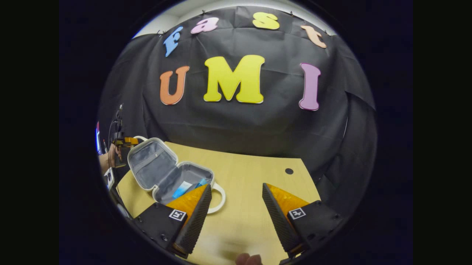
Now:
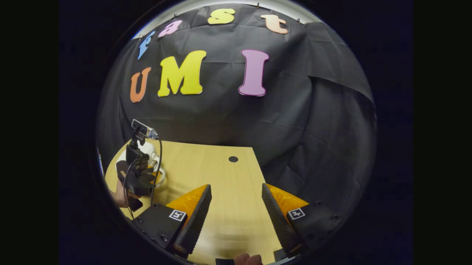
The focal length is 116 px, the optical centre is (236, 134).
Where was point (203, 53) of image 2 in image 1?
[261, 59]
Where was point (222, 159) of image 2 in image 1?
[279, 171]
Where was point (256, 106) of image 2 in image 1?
[308, 119]
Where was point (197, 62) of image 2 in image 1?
[255, 68]
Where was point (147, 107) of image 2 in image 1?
[187, 111]
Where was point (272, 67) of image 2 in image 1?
[323, 83]
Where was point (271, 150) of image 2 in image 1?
[316, 161]
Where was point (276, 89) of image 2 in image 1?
[324, 104]
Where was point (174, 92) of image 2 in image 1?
[228, 98]
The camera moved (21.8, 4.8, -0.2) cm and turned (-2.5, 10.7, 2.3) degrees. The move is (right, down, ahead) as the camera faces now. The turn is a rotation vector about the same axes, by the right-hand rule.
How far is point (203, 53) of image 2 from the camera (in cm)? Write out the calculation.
Same point in image 1: (261, 59)
Lens distortion: too large to triangulate
Estimated depth ≈ 50.6 cm
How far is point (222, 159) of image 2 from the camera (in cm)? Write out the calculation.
Same point in image 1: (279, 171)
Lens distortion: too large to triangulate
Estimated depth ≈ 66.1 cm
